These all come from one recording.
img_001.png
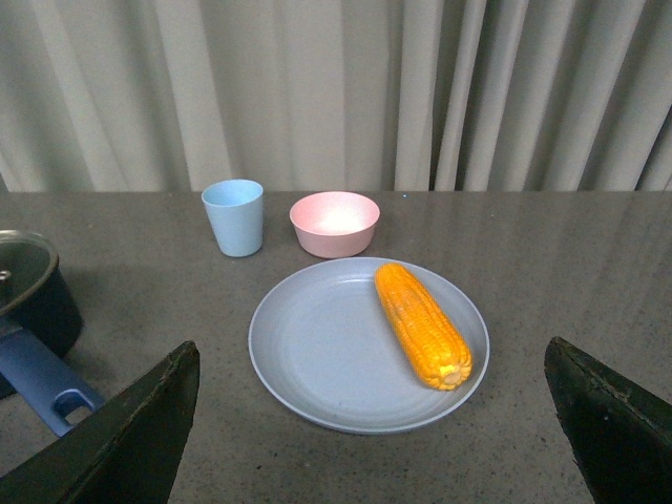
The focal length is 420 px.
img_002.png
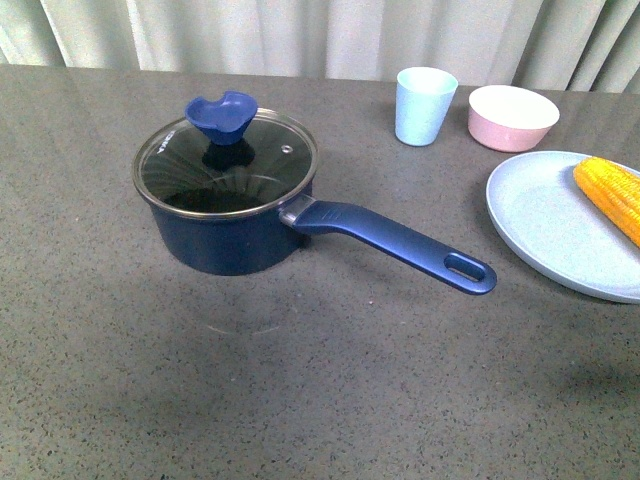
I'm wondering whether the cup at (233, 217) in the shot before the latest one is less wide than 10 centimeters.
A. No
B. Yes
B.
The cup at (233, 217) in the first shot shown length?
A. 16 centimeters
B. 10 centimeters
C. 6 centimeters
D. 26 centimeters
B.
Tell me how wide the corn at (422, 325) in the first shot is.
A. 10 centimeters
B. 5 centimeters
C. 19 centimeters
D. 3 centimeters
B.
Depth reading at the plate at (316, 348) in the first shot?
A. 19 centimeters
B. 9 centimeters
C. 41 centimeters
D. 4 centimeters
C.
